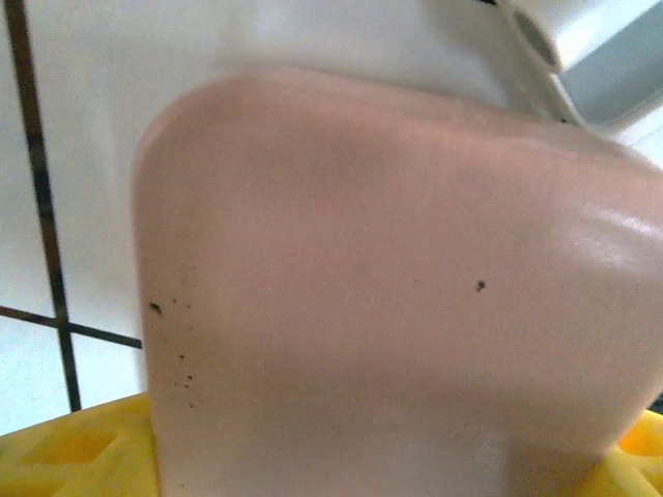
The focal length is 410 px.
**Question:** For this photo, is pixel [24, 259] or the pink case @ [394, 280] closer to the camera?
**Answer:** pink case @ [394, 280]

**Question:** Say how far the pink case @ [394, 280] is from pixel [24, 259]. Report lengths in cm. Number only.
**Answer:** 9.7

**Question:** Now find how far pixel [60, 276] is from pixel [462, 458]. Report lengths in cm. Number only.
**Answer:** 10.0

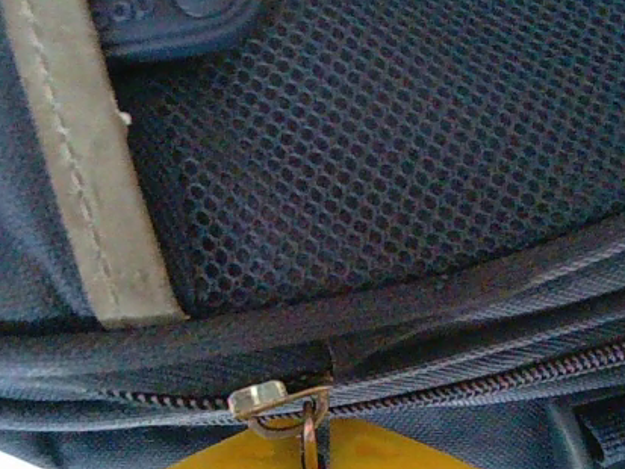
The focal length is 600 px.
**Question:** Say how far the slider @ [264, 395] is from pixel [285, 123]. Report lengths in cm. Number only.
**Answer:** 4.1

**Question:** Now find how far pixel [285, 79] is from pixel [258, 40]. Report lengths in cm. Number only.
**Answer:** 0.8

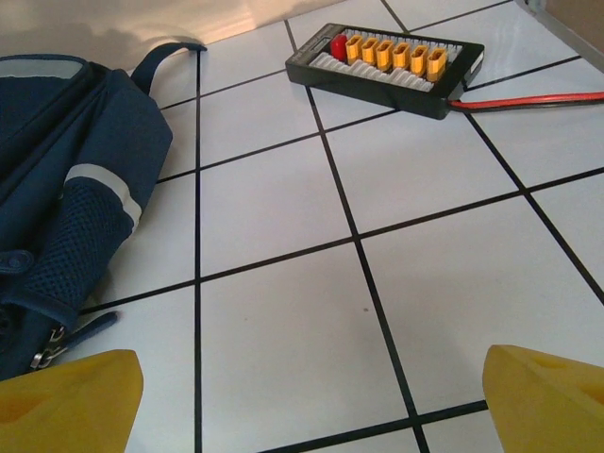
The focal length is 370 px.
**Question:** Say how far pixel [478, 64] is from the board @ [387, 66]. Report lengths in cm. Number only.
**Answer:** 6.5

**Question:** Now find how far pixel [119, 72] is from pixel [363, 36]. Report lengths in cm. Number only.
**Answer:** 20.1

